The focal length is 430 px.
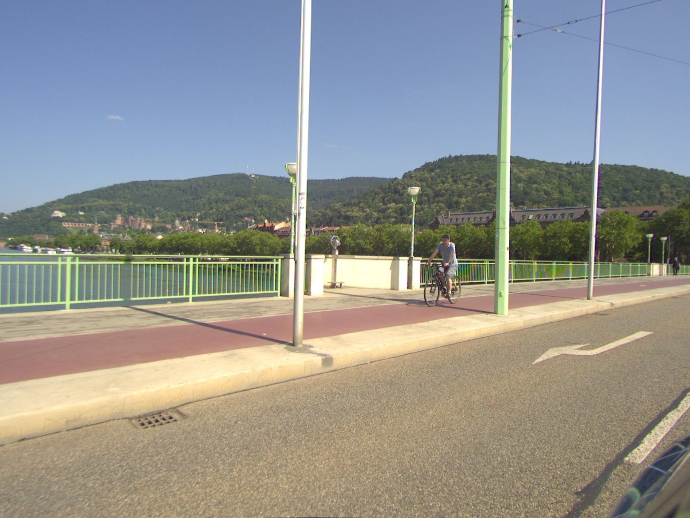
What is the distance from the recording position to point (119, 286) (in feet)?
27.9

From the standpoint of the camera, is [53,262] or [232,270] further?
[232,270]

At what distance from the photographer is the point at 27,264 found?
7.50 metres

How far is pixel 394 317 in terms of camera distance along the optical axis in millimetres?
8886

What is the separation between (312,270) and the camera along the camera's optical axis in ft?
39.0

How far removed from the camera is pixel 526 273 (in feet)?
71.4

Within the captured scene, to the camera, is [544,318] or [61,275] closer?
[61,275]

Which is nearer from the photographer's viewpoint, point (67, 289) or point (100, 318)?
point (100, 318)

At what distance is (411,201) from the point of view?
15438mm

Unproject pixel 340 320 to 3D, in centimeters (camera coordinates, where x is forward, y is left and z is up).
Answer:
(802, 9, -110)

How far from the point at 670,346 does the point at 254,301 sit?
808cm

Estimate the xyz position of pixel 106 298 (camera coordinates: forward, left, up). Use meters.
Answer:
(8.41, 4.86, -0.78)

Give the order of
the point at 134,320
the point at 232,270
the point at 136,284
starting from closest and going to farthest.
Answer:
the point at 134,320 → the point at 136,284 → the point at 232,270

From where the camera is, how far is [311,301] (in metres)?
10.5

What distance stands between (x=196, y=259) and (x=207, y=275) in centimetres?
45

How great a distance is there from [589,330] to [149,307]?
925 centimetres

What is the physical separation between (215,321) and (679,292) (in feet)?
70.0

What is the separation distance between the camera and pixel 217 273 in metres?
10.1

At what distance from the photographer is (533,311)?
1057 centimetres

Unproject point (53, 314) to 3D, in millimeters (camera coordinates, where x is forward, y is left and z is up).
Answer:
(7303, 5181, -954)

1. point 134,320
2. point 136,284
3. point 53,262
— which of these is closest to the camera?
point 134,320

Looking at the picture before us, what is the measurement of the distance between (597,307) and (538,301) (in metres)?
1.62

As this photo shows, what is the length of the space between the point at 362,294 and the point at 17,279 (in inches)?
328
